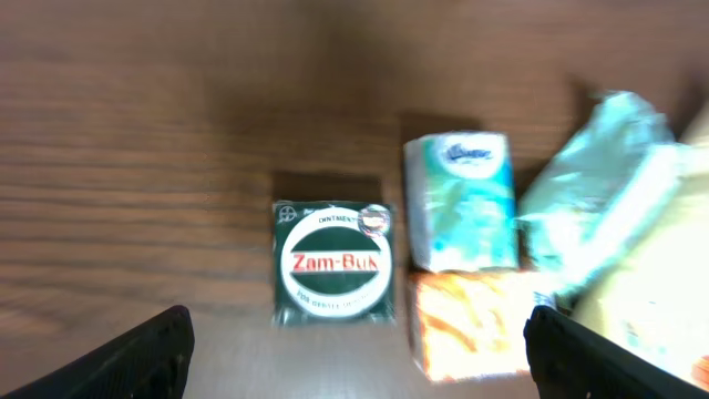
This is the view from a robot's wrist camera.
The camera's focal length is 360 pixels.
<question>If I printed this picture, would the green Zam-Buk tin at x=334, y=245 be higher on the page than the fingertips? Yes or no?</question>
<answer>Yes.</answer>
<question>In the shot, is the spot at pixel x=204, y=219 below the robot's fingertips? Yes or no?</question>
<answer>No.</answer>
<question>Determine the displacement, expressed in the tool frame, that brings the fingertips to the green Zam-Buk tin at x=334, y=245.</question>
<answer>Left by 0.011 meters; down by 0.030 meters; forward by 0.084 meters.</answer>
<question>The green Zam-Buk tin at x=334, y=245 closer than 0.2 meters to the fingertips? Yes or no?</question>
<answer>Yes.</answer>
